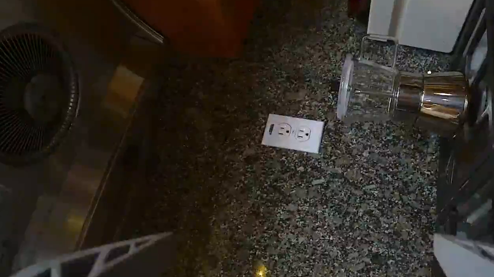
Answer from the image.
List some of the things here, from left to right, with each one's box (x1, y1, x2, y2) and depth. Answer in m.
1. white electrical outlet: [262, 114, 324, 154]; 0.753 m
2. clear glass blender: [337, 34, 399, 123]; 0.569 m

